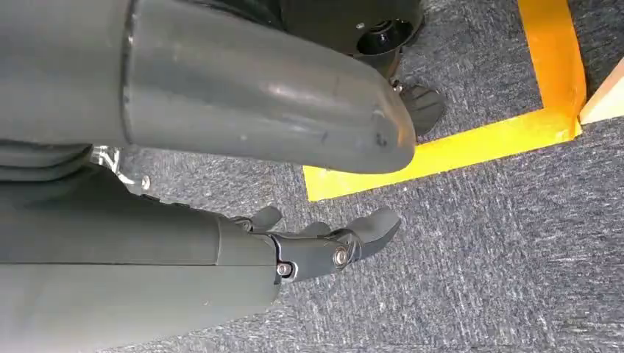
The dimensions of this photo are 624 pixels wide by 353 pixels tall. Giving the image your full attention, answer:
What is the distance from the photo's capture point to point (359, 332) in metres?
0.694

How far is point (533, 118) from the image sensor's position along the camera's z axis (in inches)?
21.24

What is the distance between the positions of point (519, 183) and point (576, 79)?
186 millimetres

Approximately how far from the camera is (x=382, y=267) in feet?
2.204

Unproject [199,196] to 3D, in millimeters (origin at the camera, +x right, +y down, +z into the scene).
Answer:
(-346, 55, 976)

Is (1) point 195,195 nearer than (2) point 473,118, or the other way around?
(2) point 473,118

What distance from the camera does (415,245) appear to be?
63.8 cm

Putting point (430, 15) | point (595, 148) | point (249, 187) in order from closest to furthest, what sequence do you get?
1. point (595, 148)
2. point (430, 15)
3. point (249, 187)

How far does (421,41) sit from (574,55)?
10.05 inches

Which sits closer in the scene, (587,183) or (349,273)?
(587,183)

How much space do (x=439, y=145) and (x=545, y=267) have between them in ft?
0.888

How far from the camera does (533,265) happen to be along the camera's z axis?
0.533 metres

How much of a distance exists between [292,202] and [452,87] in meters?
0.440

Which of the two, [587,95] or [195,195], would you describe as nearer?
[587,95]

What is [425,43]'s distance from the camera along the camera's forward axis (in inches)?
25.12

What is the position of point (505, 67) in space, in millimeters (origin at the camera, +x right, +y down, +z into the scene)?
(345, -200, 565)

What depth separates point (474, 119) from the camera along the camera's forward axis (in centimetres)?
58.8

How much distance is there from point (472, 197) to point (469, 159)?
0.071 meters

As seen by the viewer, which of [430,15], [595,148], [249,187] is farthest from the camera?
[249,187]

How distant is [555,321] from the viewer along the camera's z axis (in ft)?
1.690

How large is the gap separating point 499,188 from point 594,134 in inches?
6.15

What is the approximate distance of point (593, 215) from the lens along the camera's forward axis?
49.4 centimetres

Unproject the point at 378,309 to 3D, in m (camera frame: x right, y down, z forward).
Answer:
(0.140, 0.277, 0.674)
